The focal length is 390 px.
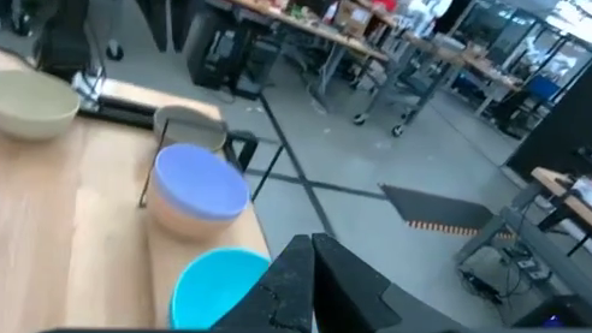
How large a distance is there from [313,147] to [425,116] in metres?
2.853

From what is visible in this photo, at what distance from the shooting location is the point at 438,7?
11.405 ft

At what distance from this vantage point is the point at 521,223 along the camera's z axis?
251.5 centimetres

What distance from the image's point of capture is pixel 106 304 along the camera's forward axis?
483 millimetres

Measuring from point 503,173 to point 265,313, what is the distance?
218.08 inches

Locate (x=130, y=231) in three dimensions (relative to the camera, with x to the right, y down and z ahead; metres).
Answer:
(-0.262, 0.103, 0.594)

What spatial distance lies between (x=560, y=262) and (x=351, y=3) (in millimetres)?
2792

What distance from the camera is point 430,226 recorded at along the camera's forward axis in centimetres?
298.0

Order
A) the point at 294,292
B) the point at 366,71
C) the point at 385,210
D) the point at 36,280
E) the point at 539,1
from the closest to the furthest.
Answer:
the point at 294,292
the point at 36,280
the point at 385,210
the point at 366,71
the point at 539,1

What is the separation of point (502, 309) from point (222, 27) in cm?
274.0

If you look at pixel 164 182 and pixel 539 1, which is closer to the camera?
pixel 164 182

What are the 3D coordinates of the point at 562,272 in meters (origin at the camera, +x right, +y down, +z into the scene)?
(1.539, 0.616, 2.318)

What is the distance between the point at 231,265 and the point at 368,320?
0.415 metres

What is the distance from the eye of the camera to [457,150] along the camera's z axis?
484.4cm

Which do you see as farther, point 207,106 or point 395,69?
point 395,69

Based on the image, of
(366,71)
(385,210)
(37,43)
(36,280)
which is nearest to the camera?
(36,280)

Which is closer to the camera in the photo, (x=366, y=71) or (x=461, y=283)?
(x=461, y=283)

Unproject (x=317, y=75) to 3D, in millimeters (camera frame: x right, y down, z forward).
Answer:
(219, -991, 4306)

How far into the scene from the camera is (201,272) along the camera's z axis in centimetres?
43.0

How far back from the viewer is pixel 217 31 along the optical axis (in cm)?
293.7

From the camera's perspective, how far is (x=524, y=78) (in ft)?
18.892

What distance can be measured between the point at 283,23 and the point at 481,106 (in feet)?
14.283

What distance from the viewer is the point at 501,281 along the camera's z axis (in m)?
2.696
